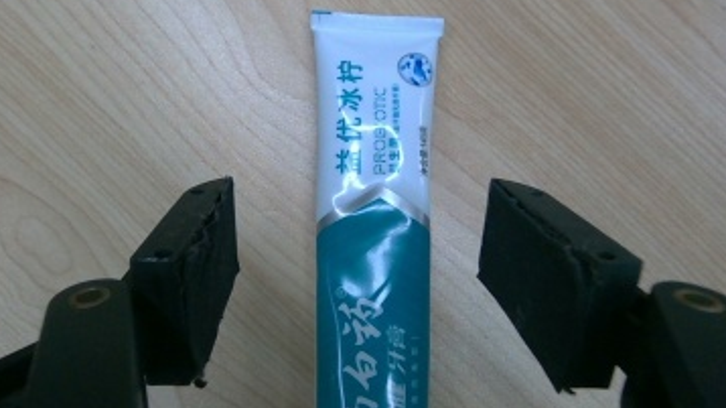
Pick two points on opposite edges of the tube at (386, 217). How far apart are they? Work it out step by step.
Physical size ≈ 3.4 cm
Edge pixels: (317, 217), (428, 217)
Apparent size = 428 - 317 = 111 px
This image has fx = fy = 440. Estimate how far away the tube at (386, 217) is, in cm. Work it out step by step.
Depth = focal length · physical size / apparent size = 440 · 3.4 / 111 = 13.5 cm
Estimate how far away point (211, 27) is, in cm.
16.1
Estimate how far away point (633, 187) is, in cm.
15.5
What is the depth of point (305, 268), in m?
0.150
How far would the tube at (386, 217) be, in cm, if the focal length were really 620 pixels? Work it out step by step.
Depth = focal length · physical size / apparent size = 620 · 3.4 / 111 = 19.0 cm
